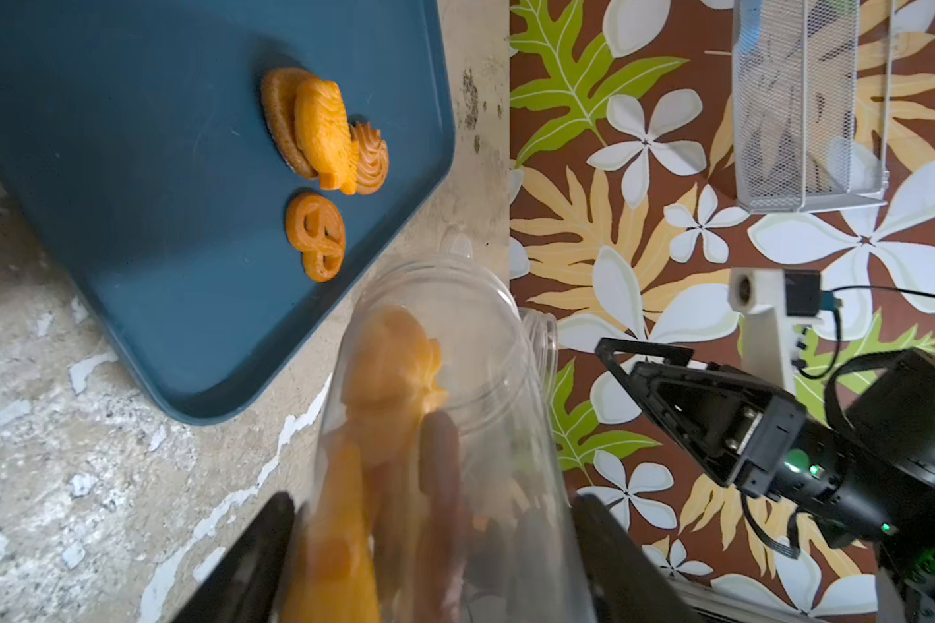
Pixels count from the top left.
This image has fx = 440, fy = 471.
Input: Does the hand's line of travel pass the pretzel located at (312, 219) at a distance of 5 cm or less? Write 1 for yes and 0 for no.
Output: 0
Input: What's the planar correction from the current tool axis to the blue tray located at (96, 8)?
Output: 10.8 cm to the left and 9.5 cm up
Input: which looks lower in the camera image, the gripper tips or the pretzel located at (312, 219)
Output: the gripper tips
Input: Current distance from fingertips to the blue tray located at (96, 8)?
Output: about 17.5 cm
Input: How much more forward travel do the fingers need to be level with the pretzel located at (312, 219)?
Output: about 15.8 cm
